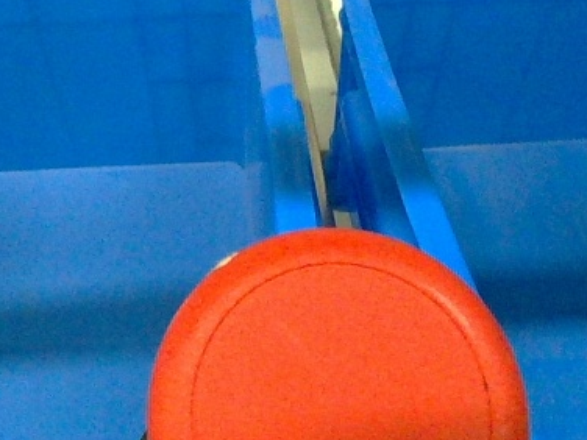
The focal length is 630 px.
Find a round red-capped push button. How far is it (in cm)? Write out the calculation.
Position in the image: (337, 426)
Opposite edges: (149, 400), (526, 400)
Size in the image = 526 − 149 = 377 px
Actual size ≈ 3.8 cm
Depth = focal length × actual size ÷ size in the image = 630 × 3.8 ÷ 377 = 6.4 cm
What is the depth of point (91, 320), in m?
0.40
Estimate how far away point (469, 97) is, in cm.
45.2
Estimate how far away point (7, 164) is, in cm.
46.7
